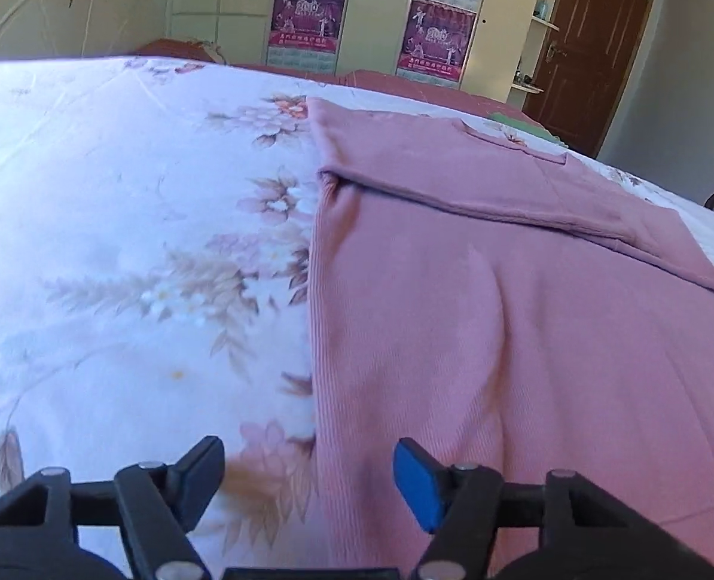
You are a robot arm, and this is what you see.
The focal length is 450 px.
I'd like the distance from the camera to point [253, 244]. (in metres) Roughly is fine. Depth: 0.24m.
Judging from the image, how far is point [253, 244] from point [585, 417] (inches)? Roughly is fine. I'd say 8in.
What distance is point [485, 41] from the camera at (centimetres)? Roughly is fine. Looks like 227cm.
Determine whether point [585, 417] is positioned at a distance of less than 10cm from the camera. no
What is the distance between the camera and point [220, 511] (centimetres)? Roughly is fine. It's roughly 12cm from the lens.
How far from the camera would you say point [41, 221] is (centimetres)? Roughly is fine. Point [41, 221] sits about 22cm away.
